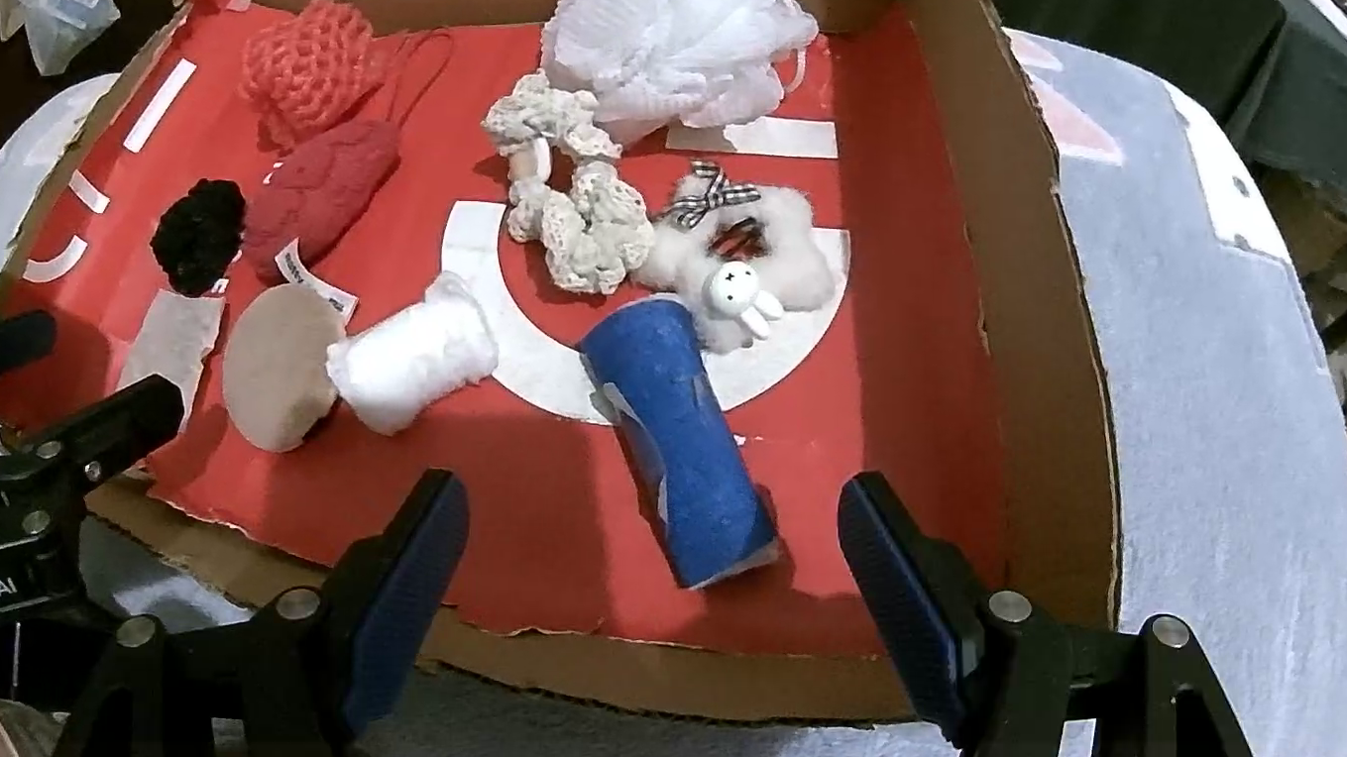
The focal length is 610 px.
I'd like to know the width of the blue roll at (645, 365). Measure in mm. A rough figure will do. Answer in JSON.
Answer: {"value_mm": 25}
Tell me the distance from the viewpoint to the blue roll at (645, 365). Measure in mm. A rough figure will do. Answer in JSON.
Answer: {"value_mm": 156}
